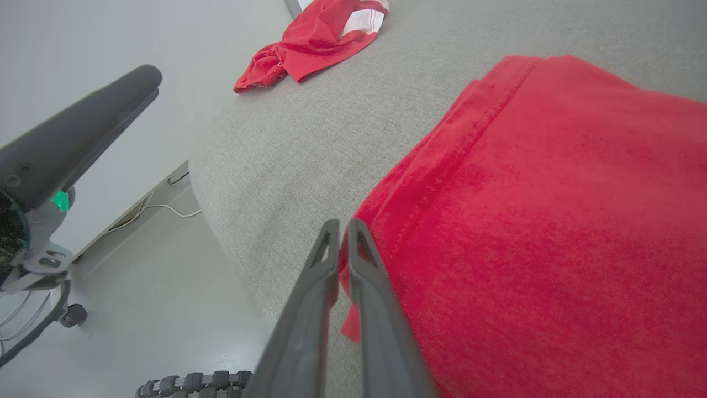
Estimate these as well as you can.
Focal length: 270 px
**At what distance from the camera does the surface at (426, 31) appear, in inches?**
10.3 in

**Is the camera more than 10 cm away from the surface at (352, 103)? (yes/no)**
Yes

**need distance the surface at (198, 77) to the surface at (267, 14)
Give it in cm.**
30.7 cm

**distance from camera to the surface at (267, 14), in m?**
0.888 m

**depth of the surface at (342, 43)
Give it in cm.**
31.0 cm

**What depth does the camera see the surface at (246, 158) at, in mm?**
272 mm

